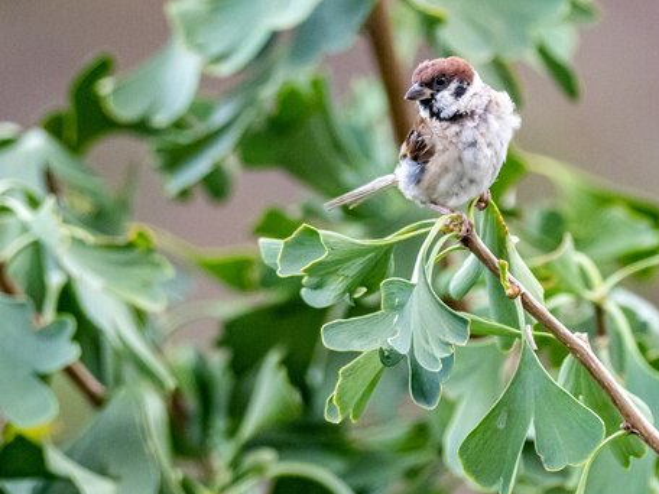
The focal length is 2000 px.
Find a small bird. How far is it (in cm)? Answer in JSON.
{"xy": [448, 139], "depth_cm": 80.8}
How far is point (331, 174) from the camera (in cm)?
104.1
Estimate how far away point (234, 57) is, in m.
1.005
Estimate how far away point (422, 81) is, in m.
0.826
